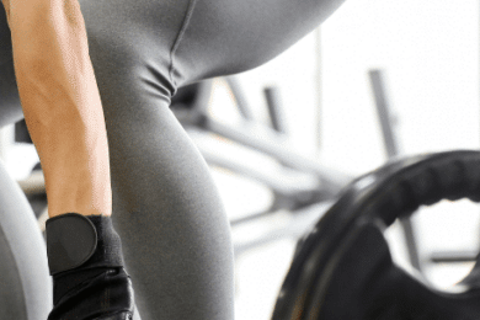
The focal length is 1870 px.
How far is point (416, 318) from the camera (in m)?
1.511
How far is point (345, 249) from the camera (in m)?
1.472
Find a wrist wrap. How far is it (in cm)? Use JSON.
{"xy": [81, 243], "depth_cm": 172.9}
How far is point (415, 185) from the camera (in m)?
1.512
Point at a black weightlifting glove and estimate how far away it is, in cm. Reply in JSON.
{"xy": [85, 297], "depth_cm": 173.0}
